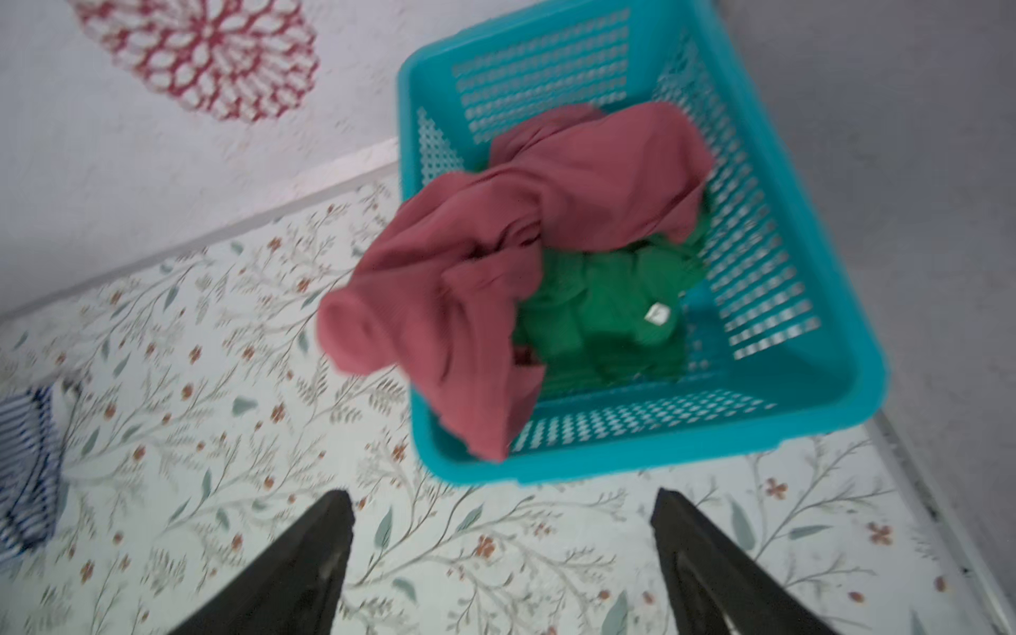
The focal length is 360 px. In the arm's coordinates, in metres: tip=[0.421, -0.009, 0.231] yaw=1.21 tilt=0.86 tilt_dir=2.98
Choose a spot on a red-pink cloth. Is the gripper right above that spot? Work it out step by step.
Red-pink cloth: pixel (590, 181)
Spot straight below the gripper: (547, 481)
Offset right in the image ≈ 0.040 m
Offset up in the image ≈ 0.187 m
Image right, in the arm's axes = (cos(yaw), sin(yaw)) = (cos(1.21), sin(1.21)) = (0.353, 0.936)
Image up, in the arm's axes = (-sin(yaw), cos(yaw)) = (-0.936, 0.353)
Move = offset right · image right + offset up · image up = 0.040 · (0.353, 0.936) + 0.187 · (-0.936, 0.353) = (-0.161, 0.103) m
Goal = tip + move = (0.421, -0.009) + (-0.161, 0.103) = (0.260, 0.094) m
Distance to move = √((-0.161)² + 0.103²) = 0.191 m
Lined up (within 0.02 m)? 0.191 ≥ 0.02, so no
